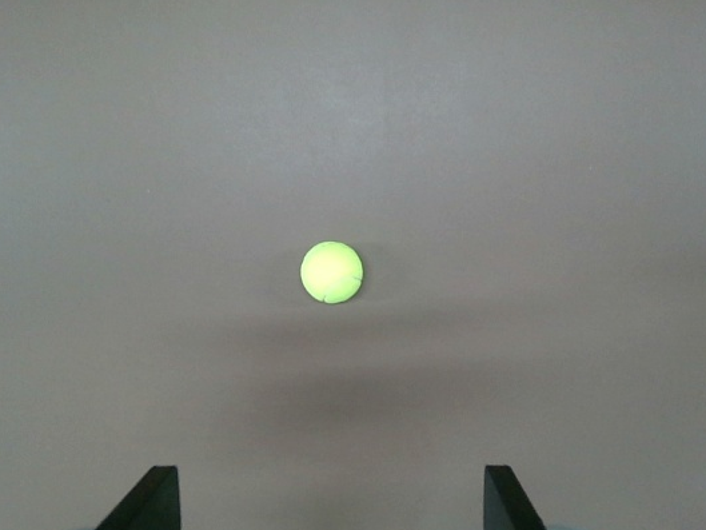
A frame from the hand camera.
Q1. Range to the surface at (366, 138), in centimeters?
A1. 57.3cm or so.

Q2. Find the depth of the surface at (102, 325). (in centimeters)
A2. Depth: 60.9cm.

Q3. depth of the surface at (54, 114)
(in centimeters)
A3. 58.1cm.

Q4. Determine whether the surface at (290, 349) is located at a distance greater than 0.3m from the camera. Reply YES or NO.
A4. YES.

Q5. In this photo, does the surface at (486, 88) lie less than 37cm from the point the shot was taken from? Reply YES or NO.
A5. NO.

